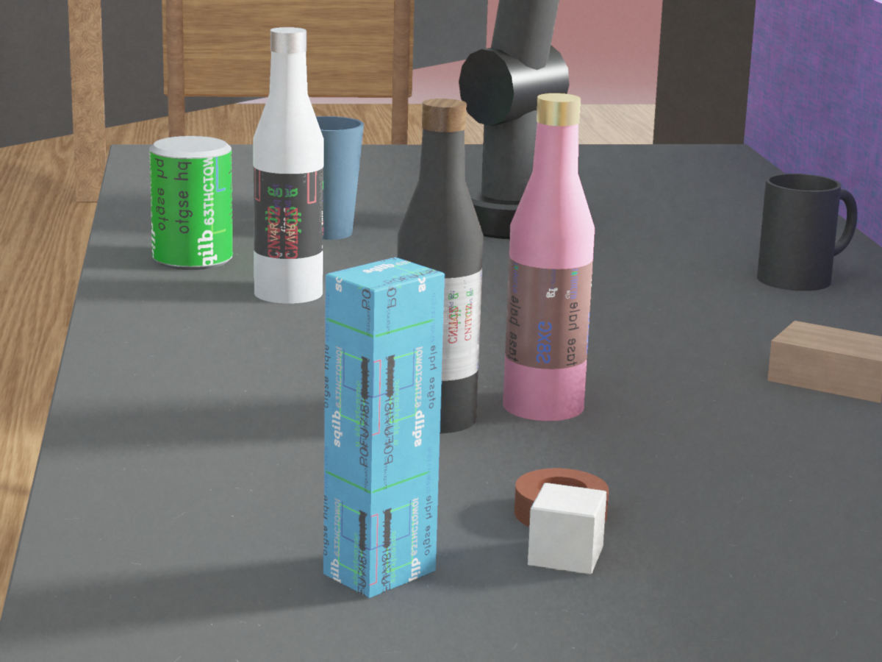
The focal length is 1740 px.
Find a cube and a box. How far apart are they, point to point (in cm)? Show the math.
Cube: at (567, 528), depth ≈ 102.2 cm
Box: at (381, 424), depth ≈ 96.2 cm
Offset across the image ≈ 12.5 cm
Depth offset = 102.2 - 96.2 = 6.0 cm
Total distance = sqrt(offset across the image^2 + depth offset^2) = sqrt(12.5^2 + 6.0^2) = 13.9 cm
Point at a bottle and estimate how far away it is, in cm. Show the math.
Pixel: (550, 275)
Edges: (541, 420), (559, 93)
Size in pixels = sqrt((559 - 541)^2 + (420 - 93)^2) = 327 px
Physical size ≈ 23.5 cm
Depth = focal length * physical size / size in pixels = 1740 * 23.5 / 327 = 125.0 cm
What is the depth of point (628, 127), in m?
5.757
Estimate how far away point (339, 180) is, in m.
1.675
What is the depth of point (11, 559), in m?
2.643
